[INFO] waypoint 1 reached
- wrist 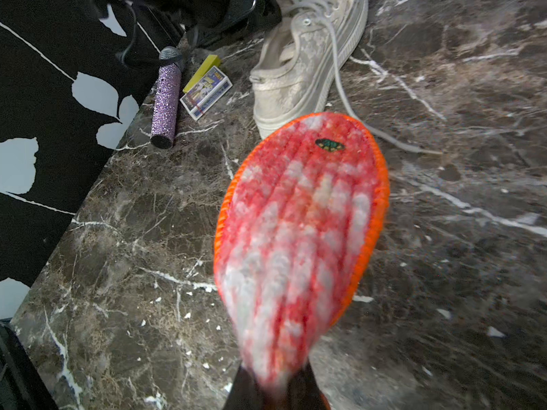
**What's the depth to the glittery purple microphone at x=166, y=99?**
42.3 cm or so.

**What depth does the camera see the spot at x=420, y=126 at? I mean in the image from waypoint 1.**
That's 23.6 cm.

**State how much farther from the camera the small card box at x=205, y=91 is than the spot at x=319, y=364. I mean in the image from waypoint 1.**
Close to 21.6 cm.

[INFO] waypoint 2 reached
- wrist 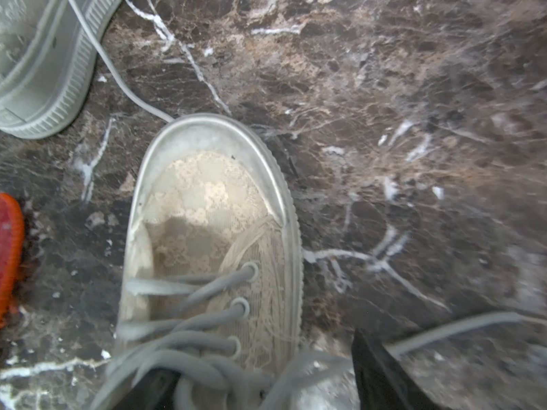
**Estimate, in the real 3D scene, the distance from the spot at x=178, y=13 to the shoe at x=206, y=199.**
It's about 19.4 cm.

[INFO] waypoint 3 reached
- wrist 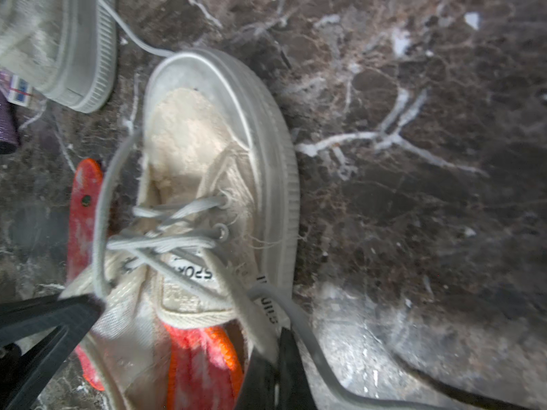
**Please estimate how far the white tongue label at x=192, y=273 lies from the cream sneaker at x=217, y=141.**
6.6 cm or so.

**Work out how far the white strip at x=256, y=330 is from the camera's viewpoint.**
Around 8.4 cm.

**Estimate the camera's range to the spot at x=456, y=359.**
11.5 cm, roughly.

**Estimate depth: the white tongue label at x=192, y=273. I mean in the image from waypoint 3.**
It's 11.4 cm away.

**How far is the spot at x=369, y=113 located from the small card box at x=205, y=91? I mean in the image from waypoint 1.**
That's roughly 28.0 cm.

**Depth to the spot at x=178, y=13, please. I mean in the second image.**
Its depth is about 21.6 cm.

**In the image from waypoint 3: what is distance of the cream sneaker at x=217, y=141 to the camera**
It's roughly 12.6 cm from the lens.

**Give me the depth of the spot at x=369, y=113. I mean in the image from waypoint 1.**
The camera is 26.8 cm from the spot at x=369, y=113.

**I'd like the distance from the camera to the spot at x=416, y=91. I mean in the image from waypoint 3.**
Maybe 12.5 cm.

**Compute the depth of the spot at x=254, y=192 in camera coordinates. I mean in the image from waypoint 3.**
Depth: 11.8 cm.

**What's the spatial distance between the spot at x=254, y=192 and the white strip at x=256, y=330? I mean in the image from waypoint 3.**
Close to 6.0 cm.

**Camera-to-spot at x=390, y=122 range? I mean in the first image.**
It's 25.2 cm away.

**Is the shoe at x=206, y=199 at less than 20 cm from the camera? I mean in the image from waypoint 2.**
yes

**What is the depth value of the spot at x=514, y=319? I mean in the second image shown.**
I'd say 13.7 cm.

